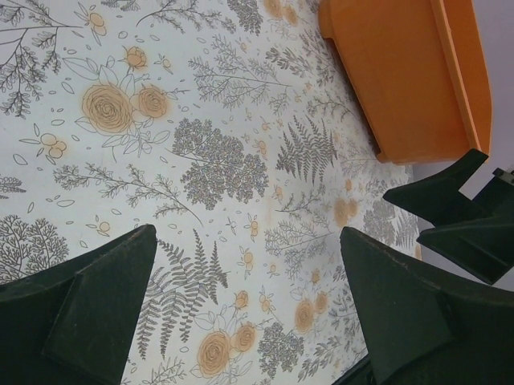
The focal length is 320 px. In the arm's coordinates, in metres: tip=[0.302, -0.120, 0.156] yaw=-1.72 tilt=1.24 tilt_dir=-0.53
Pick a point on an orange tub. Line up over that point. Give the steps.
Orange tub: at (411, 54)
Spot straight below the gripper: (118, 242)
Offset right in the image ≈ 0.332 m
Offset up in the image ≈ 0.271 m
Image right, in the arm's axes = (cos(yaw), sin(yaw)) = (cos(-1.72), sin(-1.72)) = (-0.149, -0.989)
Image up, in the arm's axes = (-sin(yaw), cos(yaw)) = (0.989, -0.149)
Move = offset right × image right + offset up × image up = 0.332 × (-0.149, -0.989) + 0.271 × (0.989, -0.149) = (0.219, -0.369) m
Goal = tip + move = (0.302, -0.120) + (0.219, -0.369) = (0.521, -0.489) m
Length of the move = √(0.219² + (-0.369)²) = 0.429 m
Lined up already (within 0.02 m)? 0.429 ≥ 0.02, so no
